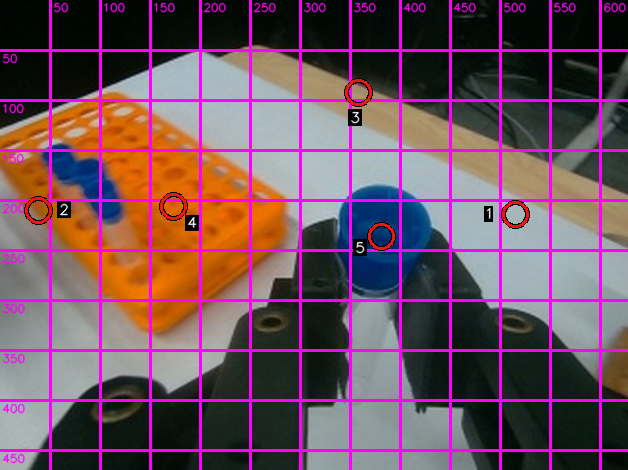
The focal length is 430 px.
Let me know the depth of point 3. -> Approximately 21.2 inches.
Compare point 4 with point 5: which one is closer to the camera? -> Point 5.
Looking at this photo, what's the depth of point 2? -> Approximately 12.4 inches.
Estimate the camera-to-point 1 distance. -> Approximately 13.9 inches.
